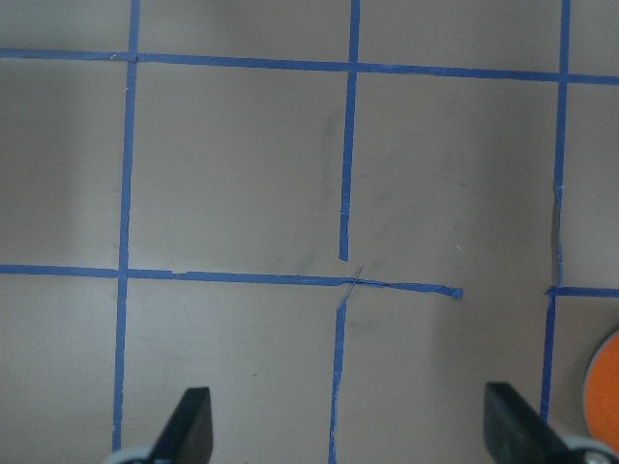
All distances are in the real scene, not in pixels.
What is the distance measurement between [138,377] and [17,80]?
1.160ft

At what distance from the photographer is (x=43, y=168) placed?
1.618 feet

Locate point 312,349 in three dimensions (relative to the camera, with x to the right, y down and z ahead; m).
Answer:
(0.002, 0.130, 0.503)

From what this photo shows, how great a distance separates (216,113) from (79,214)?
0.187 m

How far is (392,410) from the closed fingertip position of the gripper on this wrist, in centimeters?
38.2

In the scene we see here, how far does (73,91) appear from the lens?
1.612 feet

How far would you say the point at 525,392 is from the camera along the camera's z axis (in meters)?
0.508

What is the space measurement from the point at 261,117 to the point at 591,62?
1.227 feet

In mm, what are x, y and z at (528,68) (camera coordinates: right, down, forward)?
(243, -185, 499)

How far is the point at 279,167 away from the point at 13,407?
40.0 centimetres

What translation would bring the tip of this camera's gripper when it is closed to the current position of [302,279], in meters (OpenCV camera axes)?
(-0.022, -0.006, 0.341)

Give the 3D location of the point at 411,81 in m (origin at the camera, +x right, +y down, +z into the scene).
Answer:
(0.112, -0.169, 0.498)

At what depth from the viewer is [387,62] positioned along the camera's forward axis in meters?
0.497

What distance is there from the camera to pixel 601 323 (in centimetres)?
50.7

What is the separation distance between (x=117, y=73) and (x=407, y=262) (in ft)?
1.253

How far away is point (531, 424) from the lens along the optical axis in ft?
0.385

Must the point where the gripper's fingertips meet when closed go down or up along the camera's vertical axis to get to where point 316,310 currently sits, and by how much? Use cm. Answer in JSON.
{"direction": "down", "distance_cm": 2.8}

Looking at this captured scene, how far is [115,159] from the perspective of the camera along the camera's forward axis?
494 mm

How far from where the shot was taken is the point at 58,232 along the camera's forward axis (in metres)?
0.495

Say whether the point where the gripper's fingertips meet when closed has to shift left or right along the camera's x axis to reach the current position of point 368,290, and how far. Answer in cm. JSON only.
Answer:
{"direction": "right", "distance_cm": 5.2}

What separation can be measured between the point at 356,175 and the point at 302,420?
0.926ft

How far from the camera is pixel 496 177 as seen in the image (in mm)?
502
